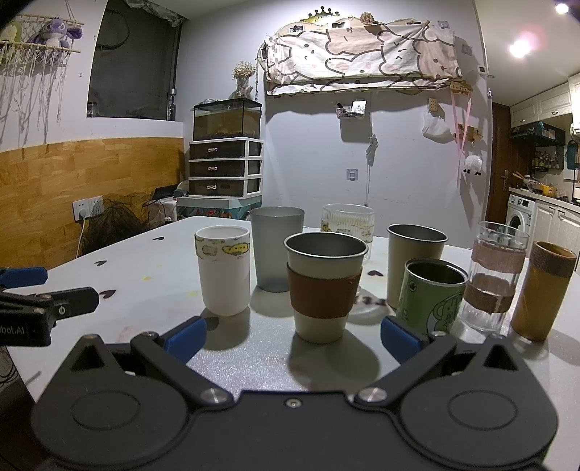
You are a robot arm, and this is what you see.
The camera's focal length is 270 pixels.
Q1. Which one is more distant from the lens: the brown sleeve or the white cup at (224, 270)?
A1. white cup

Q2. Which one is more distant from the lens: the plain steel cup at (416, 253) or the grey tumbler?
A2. grey tumbler

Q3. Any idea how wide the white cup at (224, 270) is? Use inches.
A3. 2.4

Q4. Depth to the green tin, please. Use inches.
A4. 9.4

